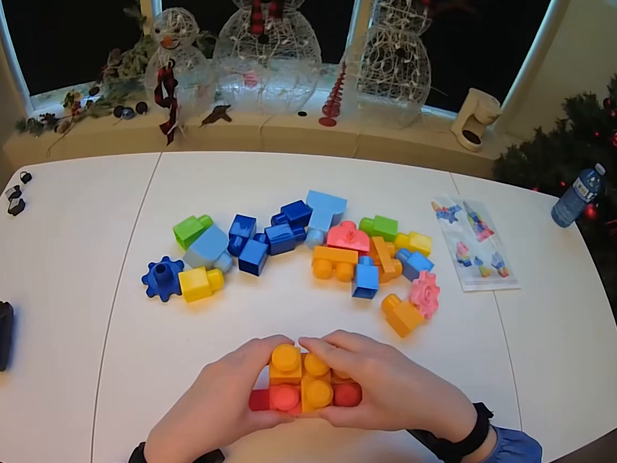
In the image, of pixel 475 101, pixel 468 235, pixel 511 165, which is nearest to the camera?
pixel 468 235

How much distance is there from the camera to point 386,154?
137.9 centimetres

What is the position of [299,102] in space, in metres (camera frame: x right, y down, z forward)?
(-0.034, -0.537, 1.306)

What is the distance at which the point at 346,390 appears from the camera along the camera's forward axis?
30.5cm

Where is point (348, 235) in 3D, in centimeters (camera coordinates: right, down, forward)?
(5.7, 0.5, 47.2)

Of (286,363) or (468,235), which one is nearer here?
(286,363)

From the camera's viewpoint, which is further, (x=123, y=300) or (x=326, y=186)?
(x=326, y=186)

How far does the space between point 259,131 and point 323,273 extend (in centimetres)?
96.8

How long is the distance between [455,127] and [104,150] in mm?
1515

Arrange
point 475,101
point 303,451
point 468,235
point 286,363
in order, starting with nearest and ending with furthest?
point 286,363
point 303,451
point 468,235
point 475,101

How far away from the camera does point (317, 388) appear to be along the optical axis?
289mm

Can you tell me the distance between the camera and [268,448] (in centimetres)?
31.3

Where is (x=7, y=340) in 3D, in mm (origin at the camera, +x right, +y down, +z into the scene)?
(-442, 140, 317)

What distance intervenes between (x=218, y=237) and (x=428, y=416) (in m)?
0.35

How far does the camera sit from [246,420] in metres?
0.26

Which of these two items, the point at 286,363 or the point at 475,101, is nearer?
the point at 286,363

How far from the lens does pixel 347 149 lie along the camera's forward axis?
135.9 cm

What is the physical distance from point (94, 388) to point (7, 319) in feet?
0.63

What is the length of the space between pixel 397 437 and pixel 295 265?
27.7 centimetres

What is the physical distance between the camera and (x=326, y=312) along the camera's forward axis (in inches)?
17.32

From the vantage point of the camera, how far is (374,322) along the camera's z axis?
437mm

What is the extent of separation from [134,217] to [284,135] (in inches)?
35.41

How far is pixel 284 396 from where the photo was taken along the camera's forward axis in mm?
302
